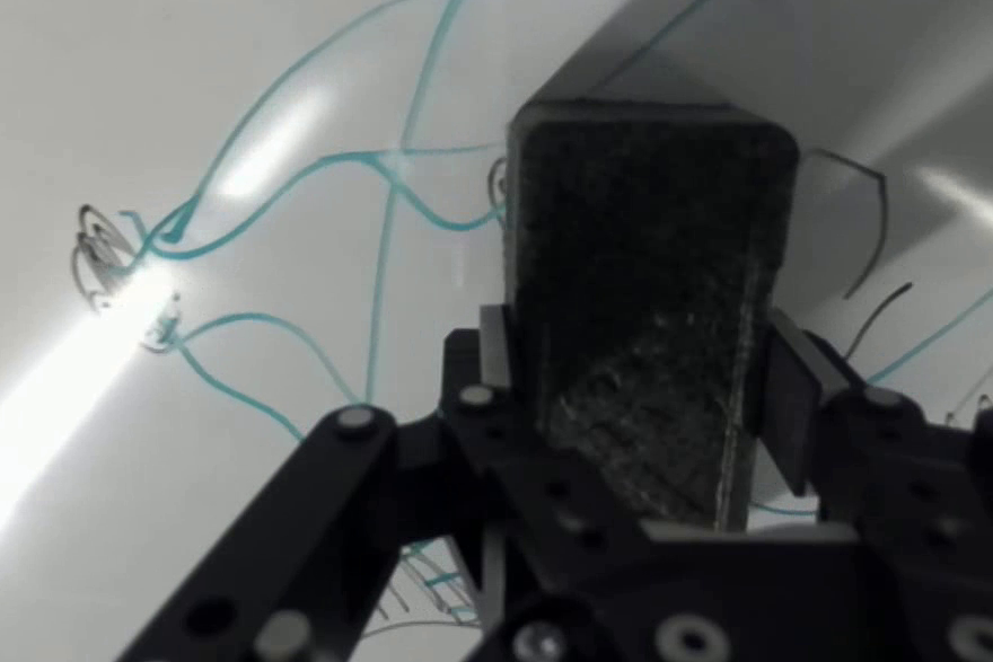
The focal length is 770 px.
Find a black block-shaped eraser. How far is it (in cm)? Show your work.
Pixel: (650, 224)
Opposite edges: (505, 287), (765, 324)
Size in pixels = sqrt((765 - 505)**2 + (324 - 287)**2) = 263 px
Real size ~ 4.9 cm
Depth = focal length * real size / size in pixels = 770 * 4.9 / 263 = 14.3 cm
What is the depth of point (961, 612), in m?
0.075
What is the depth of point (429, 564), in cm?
21.4
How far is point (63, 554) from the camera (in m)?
0.217
